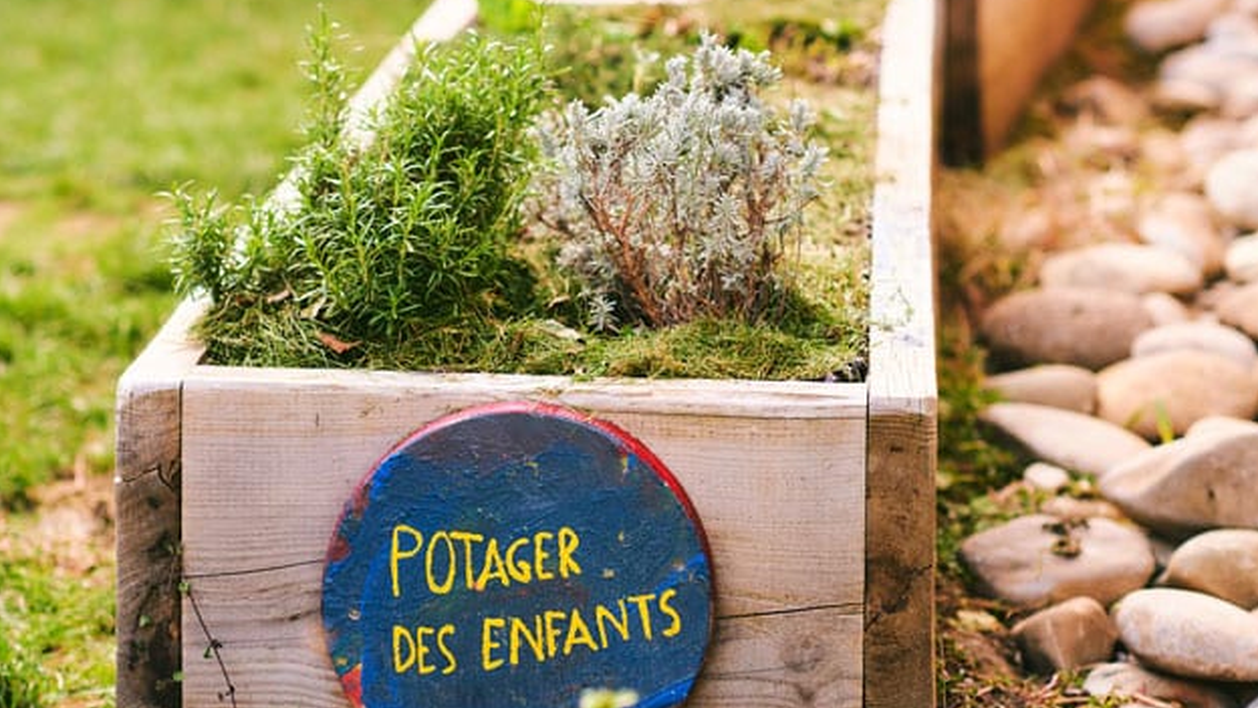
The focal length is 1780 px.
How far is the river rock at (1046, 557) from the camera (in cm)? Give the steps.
Endpoints: (966, 568), (1154, 553)
True size ≈ 30.3 cm
Size in the image = √((1154 - 966)² + (568 - 553)²) = 189 px
Depth = focal length · true size / size in the image = 1780 · 30.3 / 189 = 285.4 cm
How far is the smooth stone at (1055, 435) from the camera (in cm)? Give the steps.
Endpoints: (984, 408), (1137, 455)
True size ≈ 29.2 cm
Size in the image = √((1137 - 984)² + (455 - 408)²) = 160 px
Depth = focal length · true size / size in the image = 1780 · 29.2 / 160 = 324.9 cm
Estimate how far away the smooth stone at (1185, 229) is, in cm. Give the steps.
Endpoints: (1141, 211), (1223, 256)
True size ≈ 21.7 cm
Size in the image = √((1223 - 1141)² + (256 - 211)²) = 94 px
Depth = focal length · true size / size in the image = 1780 · 21.7 / 94 = 410.9 cm
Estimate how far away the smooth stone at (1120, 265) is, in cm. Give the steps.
Endpoints: (1043, 263), (1202, 277)
True size ≈ 35.6 cm
Size in the image = √((1202 - 1043)² + (277 - 263)²) = 160 px
Depth = focal length · true size / size in the image = 1780 · 35.6 / 160 = 396.1 cm
